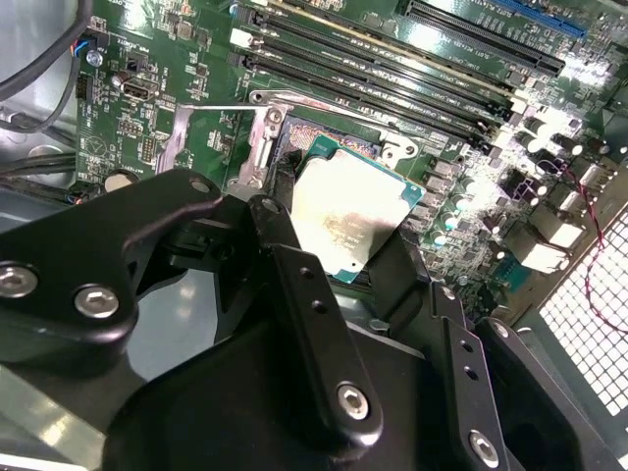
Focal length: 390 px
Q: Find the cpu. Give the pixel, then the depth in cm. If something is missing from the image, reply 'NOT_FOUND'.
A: (348,221), 14.9 centimeters
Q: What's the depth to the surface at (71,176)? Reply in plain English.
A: About 25.9 centimeters.
